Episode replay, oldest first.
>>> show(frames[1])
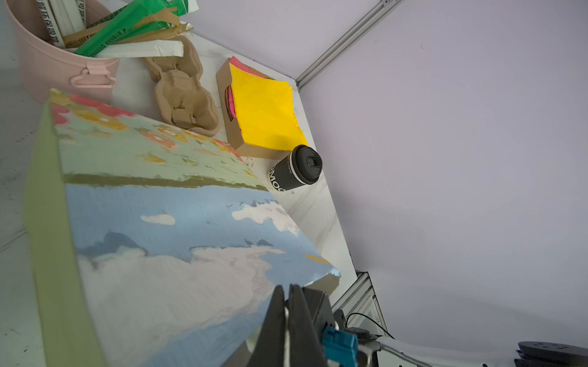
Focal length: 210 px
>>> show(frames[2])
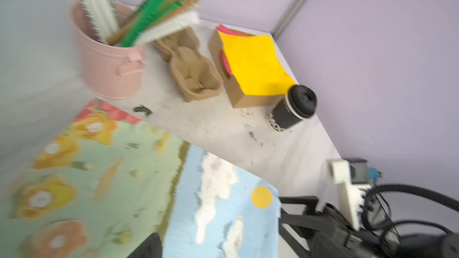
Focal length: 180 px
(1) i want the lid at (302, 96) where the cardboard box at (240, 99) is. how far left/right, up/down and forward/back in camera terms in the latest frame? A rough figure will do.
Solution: 150 mm left, 5 mm down and 12 mm forward
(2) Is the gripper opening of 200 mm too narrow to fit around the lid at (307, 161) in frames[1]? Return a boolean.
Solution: false
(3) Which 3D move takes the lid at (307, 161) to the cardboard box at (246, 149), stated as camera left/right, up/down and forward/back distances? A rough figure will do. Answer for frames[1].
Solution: 137 mm left, 25 mm up and 4 mm forward
